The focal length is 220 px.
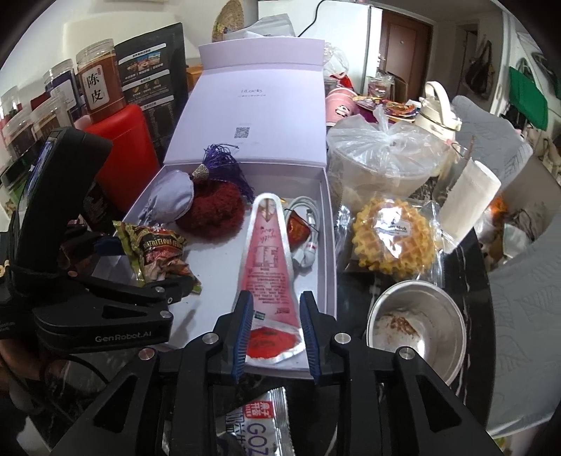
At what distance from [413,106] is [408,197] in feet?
0.864

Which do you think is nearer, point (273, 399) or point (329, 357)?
point (329, 357)

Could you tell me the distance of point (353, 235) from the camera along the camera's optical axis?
227 millimetres

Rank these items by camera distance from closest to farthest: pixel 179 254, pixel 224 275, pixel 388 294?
pixel 388 294
pixel 179 254
pixel 224 275

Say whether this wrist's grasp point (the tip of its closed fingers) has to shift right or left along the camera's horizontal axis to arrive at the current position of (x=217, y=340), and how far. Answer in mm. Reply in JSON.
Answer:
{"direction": "left", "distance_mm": 24}

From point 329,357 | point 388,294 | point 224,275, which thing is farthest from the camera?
point 224,275

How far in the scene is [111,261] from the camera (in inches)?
7.05

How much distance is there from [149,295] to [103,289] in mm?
31

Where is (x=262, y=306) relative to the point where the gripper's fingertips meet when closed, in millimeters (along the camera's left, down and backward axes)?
(12, 20, -49)

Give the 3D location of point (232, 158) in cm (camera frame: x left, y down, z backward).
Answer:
(5.3, -9.9, -24.6)

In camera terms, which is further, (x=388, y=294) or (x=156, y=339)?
(x=388, y=294)

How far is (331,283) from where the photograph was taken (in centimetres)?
16.1

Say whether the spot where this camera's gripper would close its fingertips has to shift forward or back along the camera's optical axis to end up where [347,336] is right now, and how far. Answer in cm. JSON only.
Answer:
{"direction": "back", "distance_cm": 5.5}

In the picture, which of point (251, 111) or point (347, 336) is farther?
point (251, 111)

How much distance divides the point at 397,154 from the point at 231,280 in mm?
231

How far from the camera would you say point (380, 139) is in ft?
0.717

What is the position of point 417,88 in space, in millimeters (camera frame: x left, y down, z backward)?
(-2285, -2434, -2272)

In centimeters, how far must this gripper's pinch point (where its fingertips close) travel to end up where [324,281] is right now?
6.6

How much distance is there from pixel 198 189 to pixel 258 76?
231 mm

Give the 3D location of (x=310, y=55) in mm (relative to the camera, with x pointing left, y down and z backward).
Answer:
(-60, -319, -271)

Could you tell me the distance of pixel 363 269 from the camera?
21.7cm

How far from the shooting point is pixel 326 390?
0.487ft

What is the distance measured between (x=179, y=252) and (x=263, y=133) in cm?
18.2

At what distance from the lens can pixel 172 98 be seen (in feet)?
0.887

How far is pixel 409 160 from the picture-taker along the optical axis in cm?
20.1

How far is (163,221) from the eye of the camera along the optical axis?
207 mm

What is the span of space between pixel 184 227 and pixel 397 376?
0.232 m
